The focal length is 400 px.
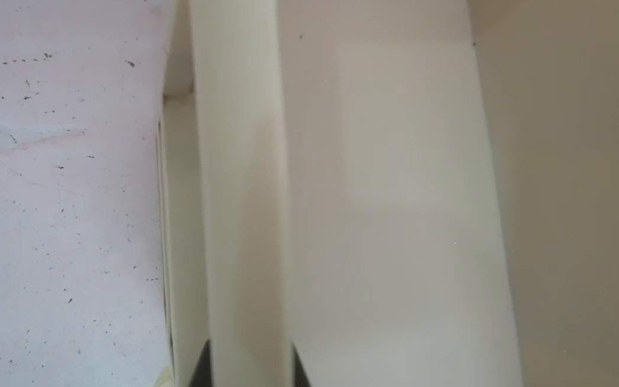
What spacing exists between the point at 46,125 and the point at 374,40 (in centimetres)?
25.4

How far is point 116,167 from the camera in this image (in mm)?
293

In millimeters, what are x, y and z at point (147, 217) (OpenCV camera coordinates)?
(-129, 17, 303)

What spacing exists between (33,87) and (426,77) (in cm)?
27.8

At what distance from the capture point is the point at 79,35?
0.915 feet

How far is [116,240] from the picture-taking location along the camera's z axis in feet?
0.966

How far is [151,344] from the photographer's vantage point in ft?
1.008

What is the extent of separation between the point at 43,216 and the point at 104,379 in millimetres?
122

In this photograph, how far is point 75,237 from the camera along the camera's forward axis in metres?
0.283

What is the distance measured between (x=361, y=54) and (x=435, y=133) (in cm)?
4.3

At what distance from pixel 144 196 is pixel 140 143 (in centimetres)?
3.9

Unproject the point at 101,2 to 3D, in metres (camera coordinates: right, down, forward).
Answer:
(-0.169, -0.145, 0.284)

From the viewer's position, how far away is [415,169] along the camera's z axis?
16.5cm

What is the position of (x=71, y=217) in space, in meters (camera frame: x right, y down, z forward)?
(-0.181, 0.017, 0.281)

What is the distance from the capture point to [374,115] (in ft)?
0.512

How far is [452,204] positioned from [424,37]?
2.50 inches

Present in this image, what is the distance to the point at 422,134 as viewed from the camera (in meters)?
0.165

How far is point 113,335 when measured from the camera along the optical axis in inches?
11.64
